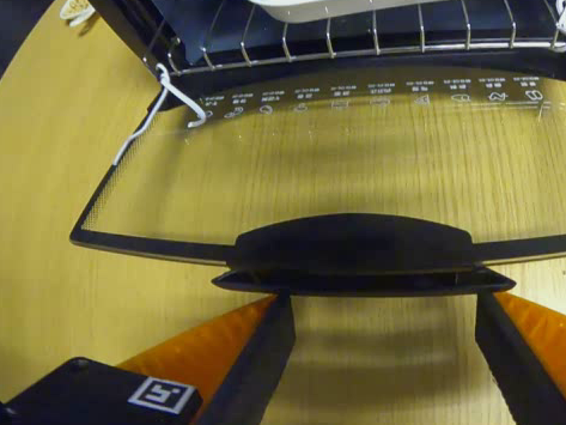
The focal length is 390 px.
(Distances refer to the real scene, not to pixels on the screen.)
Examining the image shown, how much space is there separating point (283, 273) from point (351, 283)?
3.0 cm

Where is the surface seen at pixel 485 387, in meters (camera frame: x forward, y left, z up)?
(0.159, -0.090, -0.106)

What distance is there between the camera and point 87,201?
0.277m

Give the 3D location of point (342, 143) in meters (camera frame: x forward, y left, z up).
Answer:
(0.222, -0.034, 0.046)

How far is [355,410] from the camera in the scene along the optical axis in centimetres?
17.7

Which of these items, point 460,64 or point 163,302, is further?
point 163,302

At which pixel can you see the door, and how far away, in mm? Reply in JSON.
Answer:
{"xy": [376, 172], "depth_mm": 210}

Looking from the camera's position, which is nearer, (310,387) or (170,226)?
(310,387)

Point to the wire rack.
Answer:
[376,36]

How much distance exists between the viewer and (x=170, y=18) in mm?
224

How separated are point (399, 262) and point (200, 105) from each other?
0.617 feet

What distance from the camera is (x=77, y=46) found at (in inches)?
14.14

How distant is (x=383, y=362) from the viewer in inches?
7.12

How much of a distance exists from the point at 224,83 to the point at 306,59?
0.219ft

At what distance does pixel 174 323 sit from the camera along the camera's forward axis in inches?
8.85

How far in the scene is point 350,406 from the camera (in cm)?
17.9

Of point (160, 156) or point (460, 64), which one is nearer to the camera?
point (460, 64)

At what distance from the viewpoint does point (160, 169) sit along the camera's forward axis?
0.261 metres

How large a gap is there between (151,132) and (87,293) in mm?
142
